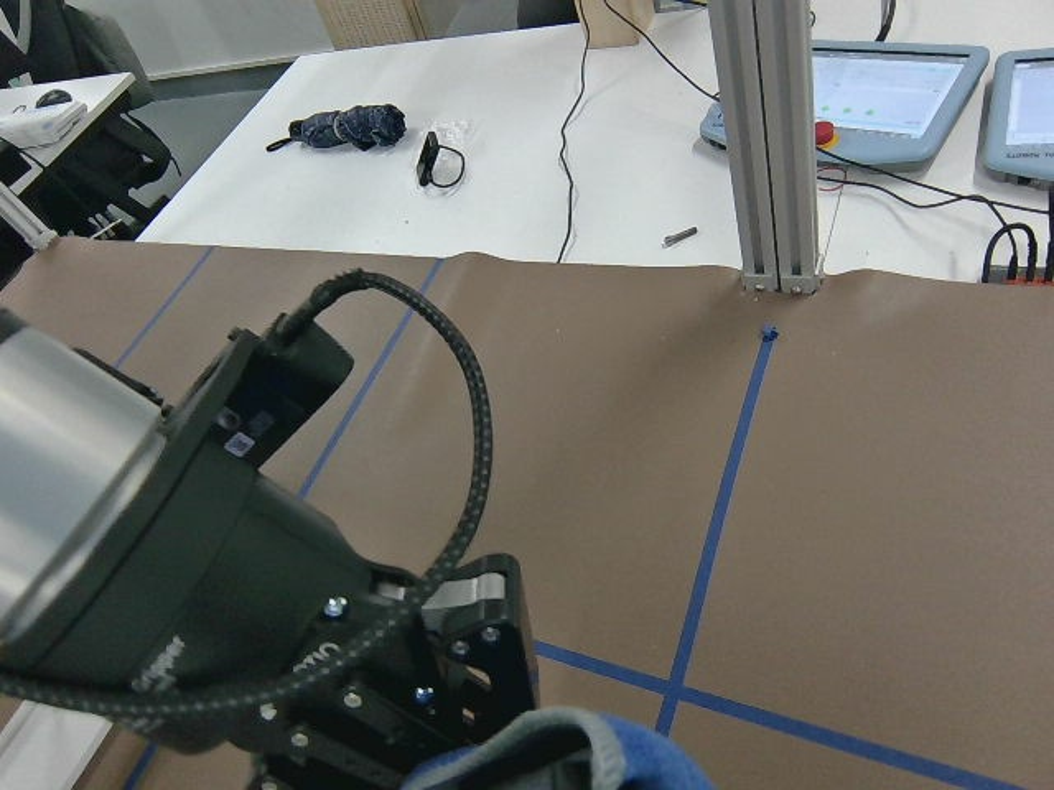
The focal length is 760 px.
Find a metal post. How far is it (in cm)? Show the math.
Position in the image: (763, 50)
Opposite edges: (728, 148), (814, 143)
Apparent size = √((814 - 728)² + (148 - 143)²) = 86 px
Real size ≈ 6.4 cm
Distance = focal length · real size / apparent size = 760 · 6.4 / 86 = 56.6 cm
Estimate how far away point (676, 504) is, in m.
0.619
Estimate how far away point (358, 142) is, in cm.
135.3
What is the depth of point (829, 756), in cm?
47.8
